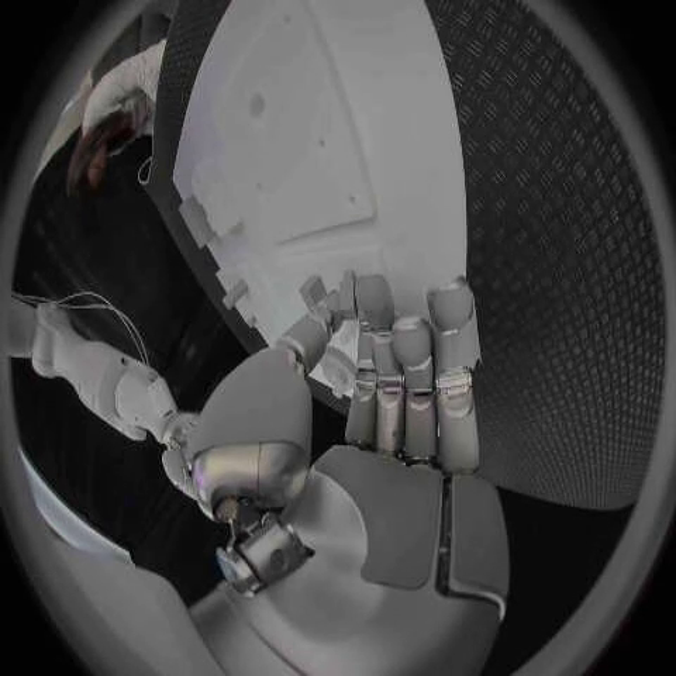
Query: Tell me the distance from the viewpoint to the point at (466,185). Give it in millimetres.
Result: 70mm
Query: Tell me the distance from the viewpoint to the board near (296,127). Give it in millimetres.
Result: 84mm
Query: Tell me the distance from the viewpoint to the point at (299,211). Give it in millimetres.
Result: 122mm
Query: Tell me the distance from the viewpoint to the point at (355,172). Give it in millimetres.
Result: 87mm
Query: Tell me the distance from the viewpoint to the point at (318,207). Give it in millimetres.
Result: 112mm
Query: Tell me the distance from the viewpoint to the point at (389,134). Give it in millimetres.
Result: 72mm
